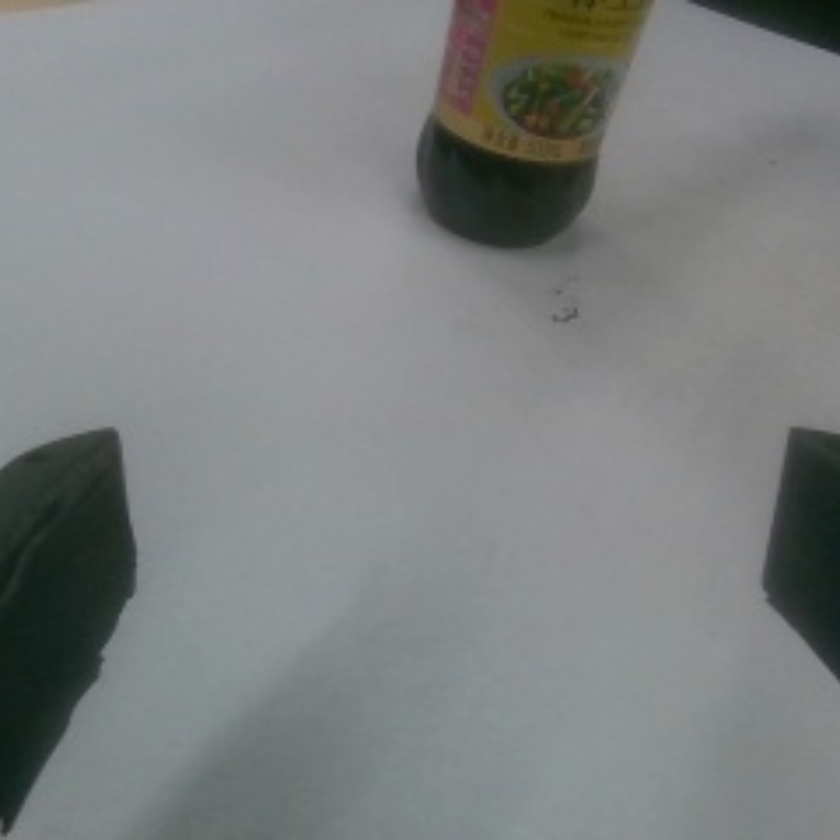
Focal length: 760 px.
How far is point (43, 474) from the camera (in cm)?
8.1
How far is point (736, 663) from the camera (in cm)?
16.9
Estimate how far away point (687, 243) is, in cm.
30.1
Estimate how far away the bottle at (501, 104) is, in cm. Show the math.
Actual size ≈ 5.5 cm
Edges: (440, 89), (603, 131)
Apparent size = √((603 − 440)² + (131 − 89)²) = 168 px
Distance from the camera = focal length × actual size ÷ apparent size = 760 × 5.5 ÷ 168 = 24.9 cm
